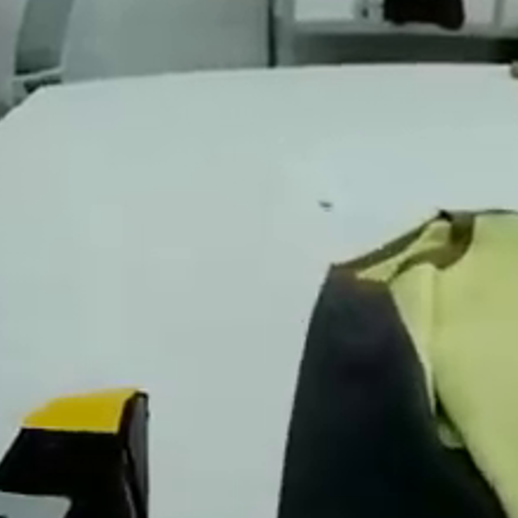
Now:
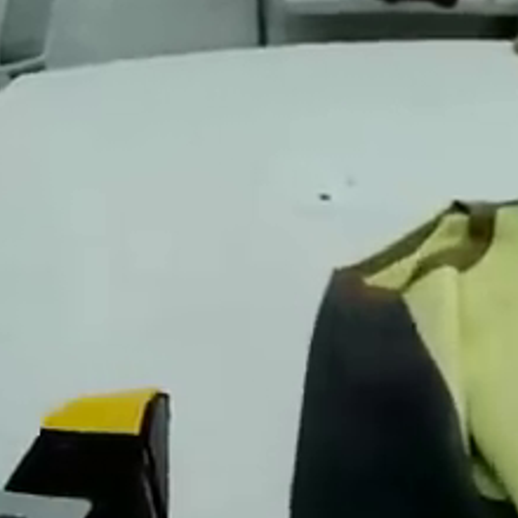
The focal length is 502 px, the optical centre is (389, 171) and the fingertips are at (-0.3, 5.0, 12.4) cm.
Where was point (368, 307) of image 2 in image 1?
[359, 299]
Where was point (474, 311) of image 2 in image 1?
[448, 304]
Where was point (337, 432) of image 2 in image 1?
[327, 414]
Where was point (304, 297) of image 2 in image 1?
[305, 292]
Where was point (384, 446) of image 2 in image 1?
[368, 428]
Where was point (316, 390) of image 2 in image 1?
[312, 368]
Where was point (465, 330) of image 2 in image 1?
[438, 320]
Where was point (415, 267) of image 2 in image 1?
[400, 264]
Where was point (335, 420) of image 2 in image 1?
[325, 402]
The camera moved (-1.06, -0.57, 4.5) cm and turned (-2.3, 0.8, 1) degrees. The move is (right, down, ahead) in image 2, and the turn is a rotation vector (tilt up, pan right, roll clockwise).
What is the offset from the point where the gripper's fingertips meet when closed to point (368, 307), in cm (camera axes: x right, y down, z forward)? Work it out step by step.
In image 1: (359, 299)
Lens distortion: small
Corrected for the turn = (359, 299) rotated by (2.3, -0.8, -1) degrees = (354, 278)
Parallax in y = 278 - 307 = -29 px
Pixels from centre = 278 - 171 = 107 px
Depth = (focal length * move down - pixels from centre * move ahead) / parallax = (502 * (-0.57) - 107 * 4.5) / (-29) = (-286.14 - 481.5) / (-29) = -767.64 / (-29) = 26.5 cm
Right of the camera = (x - centre x) * depth / focal length = (368 - 389) * 26.5 / 502 = -1.1 cm
Down from the camera = (y - centre y) * depth / focal length = (307 - 171) * 26.5 / 502 = 7.2 cm
From the fingertips = (right, down, depth) - fingertips = (-1.1, 7.2, 26.5) - (-0.3, 5.0, 12.4) = (-0.8, 2.2, 14.1) cm
Between the fingers? no
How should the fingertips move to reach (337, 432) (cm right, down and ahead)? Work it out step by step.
In image 1: (327, 414)
Lens distortion: too large to triangulate
Depth by eye ~ 19.5 cm
Right of the camera ~ -2.2 cm
Down from the camera ~ 11.2 cm
From the fingertips = (right, down, depth) - fingertips = (-2.2, 11.2, 19.5) - (-0.3, 5.0, 12.4) = (-1.9, 6.2, 7.1) cm
Between the fingers? no
